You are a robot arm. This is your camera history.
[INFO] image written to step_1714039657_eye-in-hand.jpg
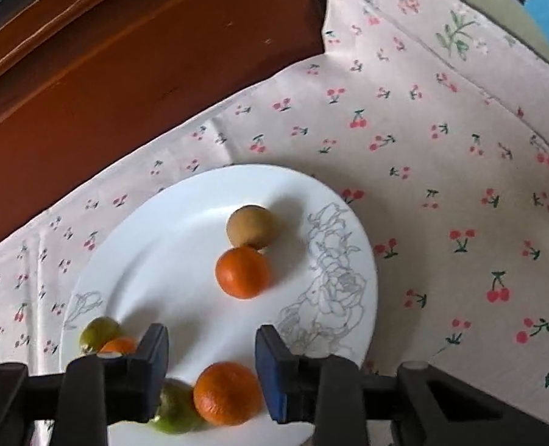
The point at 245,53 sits 35 centimeters from the camera.
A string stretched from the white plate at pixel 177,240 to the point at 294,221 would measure 8 centimeters.
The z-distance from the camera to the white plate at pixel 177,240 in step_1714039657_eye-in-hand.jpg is 30 centimeters.
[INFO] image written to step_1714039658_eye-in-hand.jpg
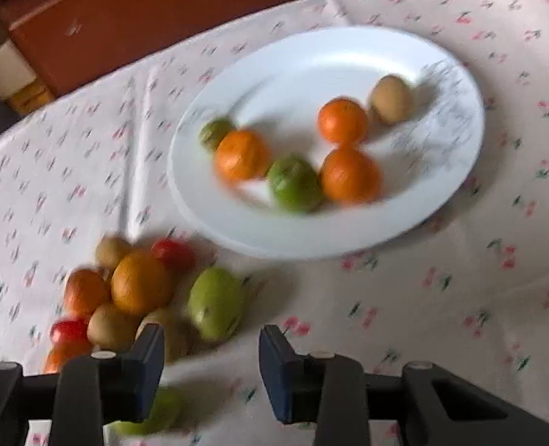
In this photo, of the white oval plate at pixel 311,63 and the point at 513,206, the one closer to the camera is the point at 513,206.
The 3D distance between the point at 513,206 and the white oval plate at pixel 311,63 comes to 18 centimeters.
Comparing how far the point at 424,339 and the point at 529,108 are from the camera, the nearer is the point at 424,339.
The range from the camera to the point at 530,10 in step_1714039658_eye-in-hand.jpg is 28 centimeters.
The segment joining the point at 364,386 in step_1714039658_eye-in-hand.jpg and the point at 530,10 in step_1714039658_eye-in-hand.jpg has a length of 33 centimeters.
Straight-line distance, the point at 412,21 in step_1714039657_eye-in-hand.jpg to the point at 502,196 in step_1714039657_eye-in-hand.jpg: 11 centimeters.
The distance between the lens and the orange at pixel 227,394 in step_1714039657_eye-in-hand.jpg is 19 centimeters.
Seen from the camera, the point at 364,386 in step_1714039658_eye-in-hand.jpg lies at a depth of 8 centimeters.
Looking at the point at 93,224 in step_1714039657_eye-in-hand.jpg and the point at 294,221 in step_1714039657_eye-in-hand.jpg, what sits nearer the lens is the point at 294,221 in step_1714039657_eye-in-hand.jpg.
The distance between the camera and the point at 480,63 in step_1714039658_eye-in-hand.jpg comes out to 29 centimeters.
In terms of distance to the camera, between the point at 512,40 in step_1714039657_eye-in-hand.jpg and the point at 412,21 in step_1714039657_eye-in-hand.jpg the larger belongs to the point at 412,21 in step_1714039657_eye-in-hand.jpg.
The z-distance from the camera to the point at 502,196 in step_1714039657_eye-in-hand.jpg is 23 centimeters.
